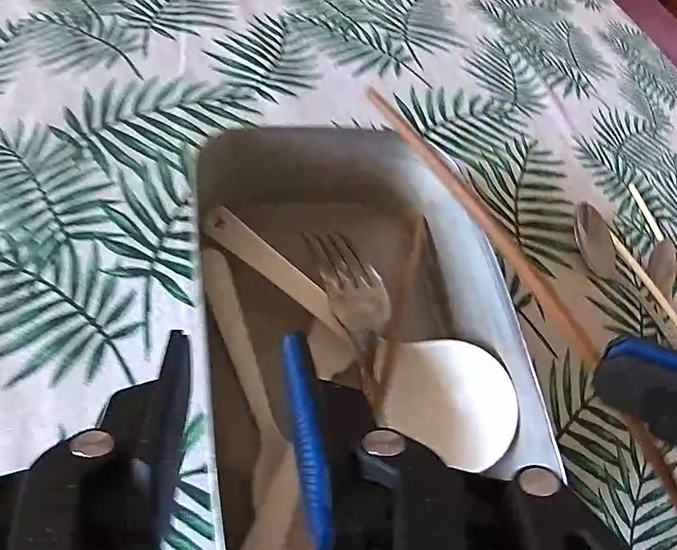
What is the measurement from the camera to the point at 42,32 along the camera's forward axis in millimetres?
296

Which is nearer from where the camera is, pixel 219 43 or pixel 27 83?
pixel 27 83

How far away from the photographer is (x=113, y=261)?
22.2 cm

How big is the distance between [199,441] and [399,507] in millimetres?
140

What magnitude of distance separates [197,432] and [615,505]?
214 millimetres

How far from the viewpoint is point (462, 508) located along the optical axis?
71 mm

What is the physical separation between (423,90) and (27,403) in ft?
1.047

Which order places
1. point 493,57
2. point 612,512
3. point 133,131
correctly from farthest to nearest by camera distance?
point 493,57
point 133,131
point 612,512

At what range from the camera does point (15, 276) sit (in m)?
0.204

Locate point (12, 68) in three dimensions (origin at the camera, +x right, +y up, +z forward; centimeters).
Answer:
(-21.4, 13.6, 27.0)

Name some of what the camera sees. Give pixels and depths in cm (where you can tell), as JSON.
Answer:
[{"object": "fork", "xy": [353, 293], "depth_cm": 21.5}, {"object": "metal tray", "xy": [437, 213], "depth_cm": 24.9}, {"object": "brown chopstick", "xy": [491, 226]}]

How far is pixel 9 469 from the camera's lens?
16.2cm

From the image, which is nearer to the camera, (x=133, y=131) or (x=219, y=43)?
(x=133, y=131)

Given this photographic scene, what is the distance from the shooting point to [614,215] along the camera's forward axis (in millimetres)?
339

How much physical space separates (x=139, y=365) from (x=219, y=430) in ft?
0.151

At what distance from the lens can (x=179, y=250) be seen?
0.236 meters

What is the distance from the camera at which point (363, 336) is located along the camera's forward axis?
0.692 ft

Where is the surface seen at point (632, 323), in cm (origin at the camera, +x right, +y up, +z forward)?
(18.9, -3.5, 28.9)
